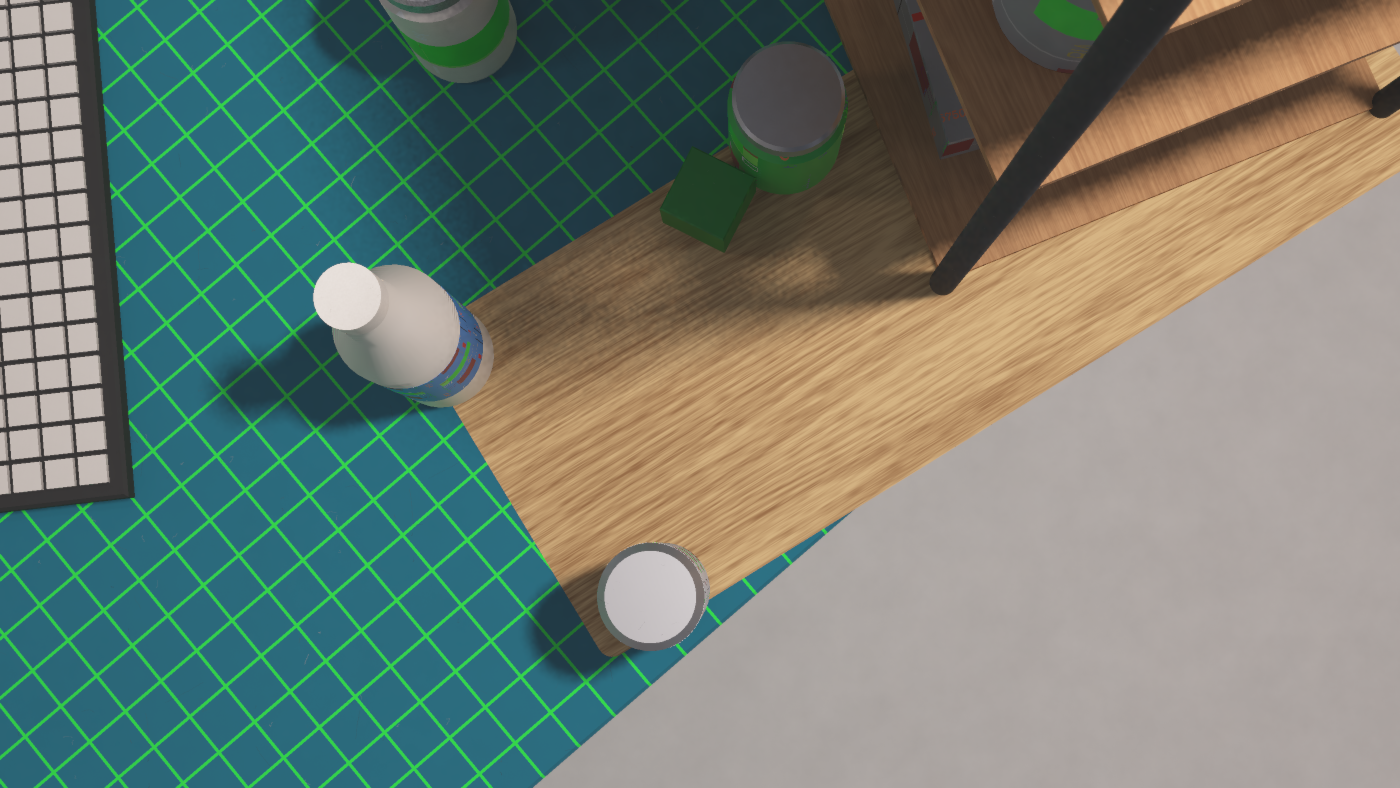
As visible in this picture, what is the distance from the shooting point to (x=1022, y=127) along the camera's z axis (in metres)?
0.729

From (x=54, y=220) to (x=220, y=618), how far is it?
9.80 inches

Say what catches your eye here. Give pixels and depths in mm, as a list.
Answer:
- bottle [405,332]: 783 mm
- jar [786,116]: 863 mm

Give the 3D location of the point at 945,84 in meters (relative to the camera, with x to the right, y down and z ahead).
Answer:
(0.137, -0.172, 0.920)

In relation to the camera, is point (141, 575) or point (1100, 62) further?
point (141, 575)

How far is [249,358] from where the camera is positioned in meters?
0.961

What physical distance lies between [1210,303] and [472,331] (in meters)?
1.225

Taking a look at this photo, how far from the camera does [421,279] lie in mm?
813

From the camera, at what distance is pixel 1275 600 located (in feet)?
6.078

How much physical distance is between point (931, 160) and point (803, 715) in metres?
1.028

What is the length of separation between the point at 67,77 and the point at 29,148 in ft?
0.153

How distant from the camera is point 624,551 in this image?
32.08 inches

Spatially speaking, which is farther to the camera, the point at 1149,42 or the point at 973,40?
the point at 973,40

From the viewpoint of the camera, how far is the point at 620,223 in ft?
3.158

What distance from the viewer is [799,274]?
0.957m

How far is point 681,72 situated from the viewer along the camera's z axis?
0.970 meters

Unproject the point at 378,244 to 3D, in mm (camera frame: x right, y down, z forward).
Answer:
(-188, -87, 965)
